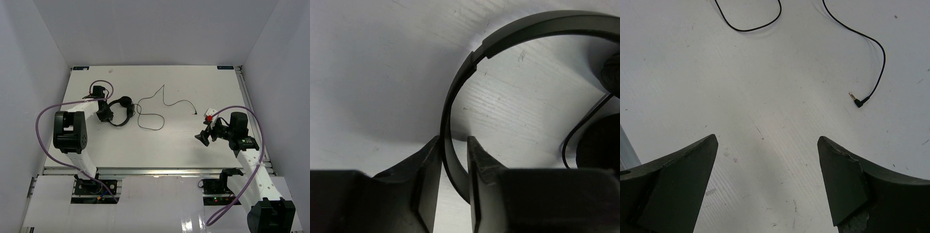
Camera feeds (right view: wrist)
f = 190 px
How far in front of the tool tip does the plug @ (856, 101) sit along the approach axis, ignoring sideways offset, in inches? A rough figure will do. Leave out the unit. 5
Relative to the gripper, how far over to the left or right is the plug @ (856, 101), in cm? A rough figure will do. 13 right
